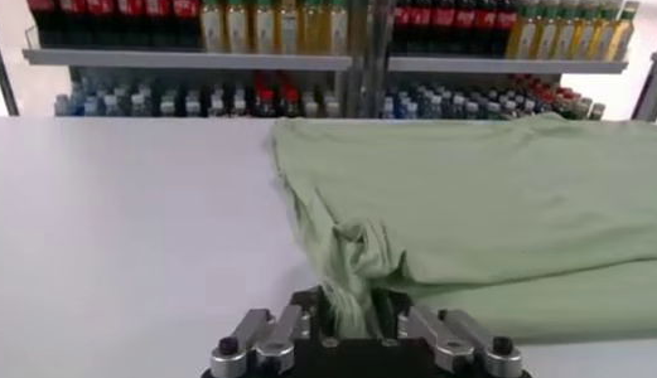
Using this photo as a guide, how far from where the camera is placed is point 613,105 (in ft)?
6.98

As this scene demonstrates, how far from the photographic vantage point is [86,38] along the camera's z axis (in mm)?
952

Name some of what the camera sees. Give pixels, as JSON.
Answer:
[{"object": "shirt", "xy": [516, 211]}]

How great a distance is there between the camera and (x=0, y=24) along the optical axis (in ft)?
3.95

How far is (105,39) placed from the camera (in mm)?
951
